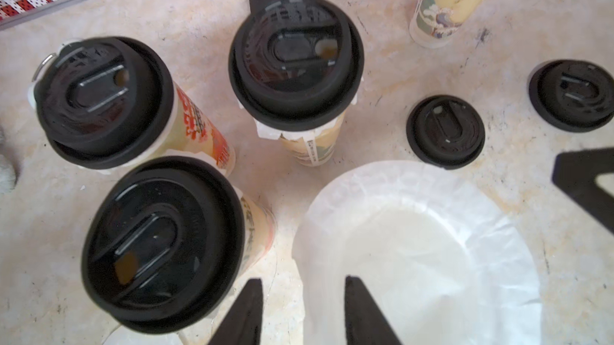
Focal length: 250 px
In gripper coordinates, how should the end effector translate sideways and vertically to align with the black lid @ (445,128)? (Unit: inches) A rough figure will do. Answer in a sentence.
In gripper coordinates, pointing the fingers straight at the black lid @ (445,128) calls for a shift of 7 in to the right and 1 in down.
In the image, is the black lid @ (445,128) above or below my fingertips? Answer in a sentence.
The black lid @ (445,128) appears above the fingertips in the image.
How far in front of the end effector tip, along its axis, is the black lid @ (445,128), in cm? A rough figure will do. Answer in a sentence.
Depth-wise, along the approach, the black lid @ (445,128) lies in front of the fingers by 22 cm.
